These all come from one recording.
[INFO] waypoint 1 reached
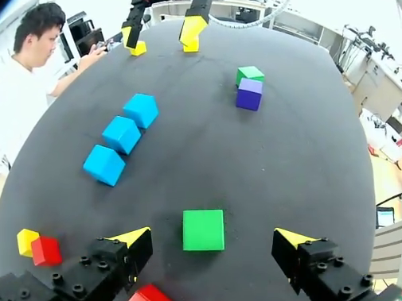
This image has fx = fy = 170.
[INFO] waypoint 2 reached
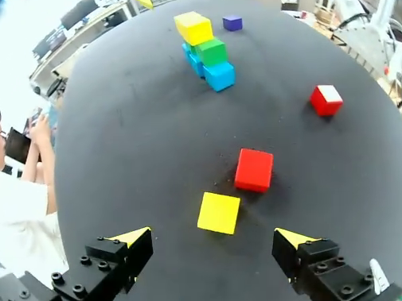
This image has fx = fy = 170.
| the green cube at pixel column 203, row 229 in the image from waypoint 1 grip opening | 30 millimetres. |
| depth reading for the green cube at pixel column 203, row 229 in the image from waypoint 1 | 117 millimetres. |
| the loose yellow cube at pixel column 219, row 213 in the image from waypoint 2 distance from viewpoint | 133 millimetres. |
